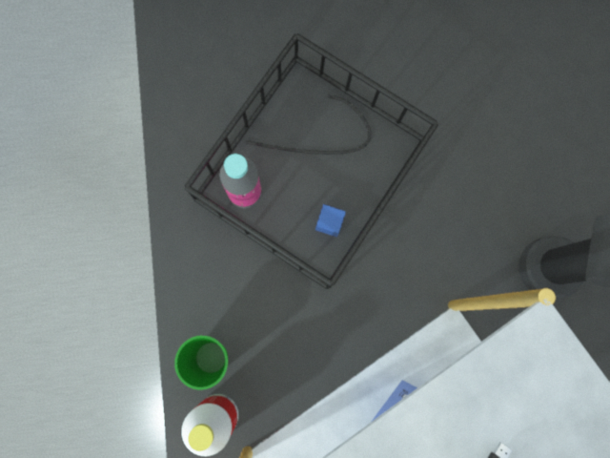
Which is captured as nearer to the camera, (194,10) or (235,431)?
(235,431)

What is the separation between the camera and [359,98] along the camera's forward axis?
89.5cm

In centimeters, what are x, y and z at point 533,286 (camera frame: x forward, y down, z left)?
(83.7, 8.9, -35.1)

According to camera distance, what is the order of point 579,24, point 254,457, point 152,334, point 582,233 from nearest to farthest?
1. point 254,457
2. point 582,233
3. point 579,24
4. point 152,334

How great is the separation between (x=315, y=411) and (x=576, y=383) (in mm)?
395

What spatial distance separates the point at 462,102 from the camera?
910 mm

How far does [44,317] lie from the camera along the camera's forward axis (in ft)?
4.834

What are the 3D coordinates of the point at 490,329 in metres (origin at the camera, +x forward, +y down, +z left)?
(0.849, 0.157, -0.289)

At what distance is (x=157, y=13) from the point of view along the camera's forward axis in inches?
36.28

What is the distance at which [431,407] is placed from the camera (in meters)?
0.523

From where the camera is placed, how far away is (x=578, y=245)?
73.5 cm

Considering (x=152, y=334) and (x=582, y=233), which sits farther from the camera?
(x=152, y=334)

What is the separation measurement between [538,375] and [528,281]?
33.7cm

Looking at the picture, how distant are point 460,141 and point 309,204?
0.894ft

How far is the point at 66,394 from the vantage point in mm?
1442

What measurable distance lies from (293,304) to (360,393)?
167 mm

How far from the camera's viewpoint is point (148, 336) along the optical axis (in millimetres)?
1473

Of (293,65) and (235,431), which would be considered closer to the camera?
(235,431)

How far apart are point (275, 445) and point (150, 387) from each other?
0.753 metres

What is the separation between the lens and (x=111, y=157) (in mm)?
1552

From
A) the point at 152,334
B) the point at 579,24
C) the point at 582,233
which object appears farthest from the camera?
the point at 152,334

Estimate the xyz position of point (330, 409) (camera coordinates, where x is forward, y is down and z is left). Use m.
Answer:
(0.814, 0.270, -0.038)

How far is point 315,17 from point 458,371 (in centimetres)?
65.2
